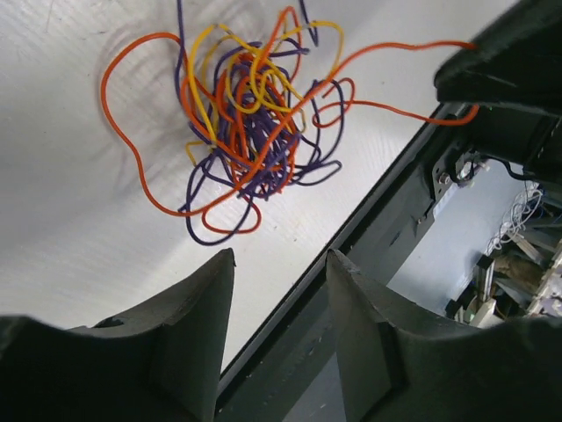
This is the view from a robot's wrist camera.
depth to point column 134, row 277:
18.2 centimetres.
point column 246, row 214 z distance from camera:
21.4 centimetres.
point column 389, row 206 vs point column 95, row 86 closest:
Point column 95, row 86.
